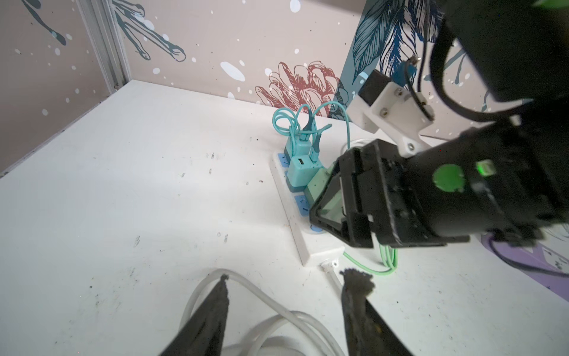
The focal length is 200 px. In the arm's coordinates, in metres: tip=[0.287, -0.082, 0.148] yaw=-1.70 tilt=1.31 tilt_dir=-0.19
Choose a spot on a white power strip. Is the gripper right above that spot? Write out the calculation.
White power strip: pixel (319, 247)
Spot straight below the gripper: (250, 350)
Offset right in the picture ≈ 0.069 m
Offset up in the picture ≈ 0.087 m
Picture right, in the arm's axes = (cos(yaw), sin(yaw)) = (cos(-1.70), sin(-1.70)) = (-0.129, -0.992)
Picture up, in the arm's axes = (-sin(yaw), cos(yaw)) = (0.992, -0.129)
Move = offset right × picture right + offset up × picture up = 0.069 × (-0.129, -0.992) + 0.087 × (0.992, -0.129) = (0.077, -0.080) m
New position = tip + move = (0.287, -0.082) + (0.077, -0.080) = (0.364, -0.162) m
Distance to move = √(0.077² + (-0.080)²) = 0.111 m
Lined up (within 0.02 m)? 0.111 ≥ 0.02, so no
